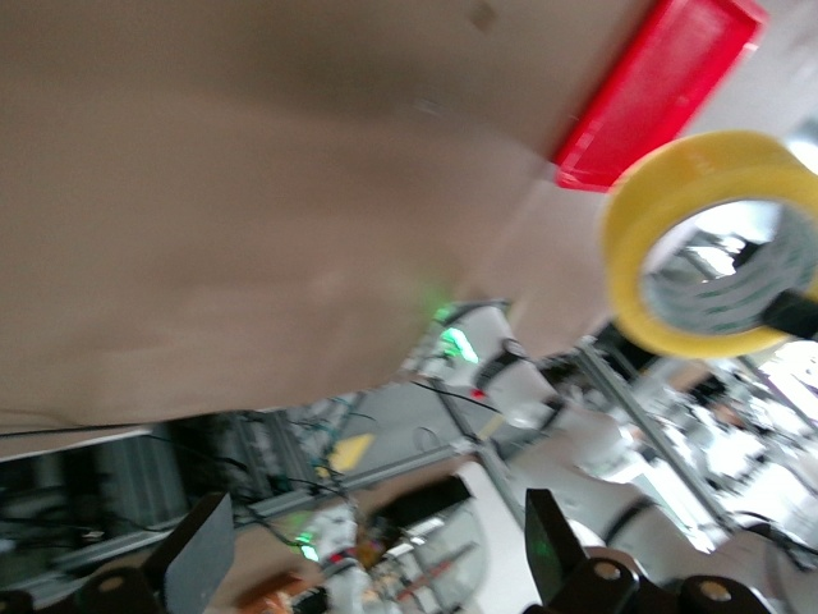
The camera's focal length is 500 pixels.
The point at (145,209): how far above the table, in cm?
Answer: About 0.0 cm.
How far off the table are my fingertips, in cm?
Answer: About 42.8 cm.
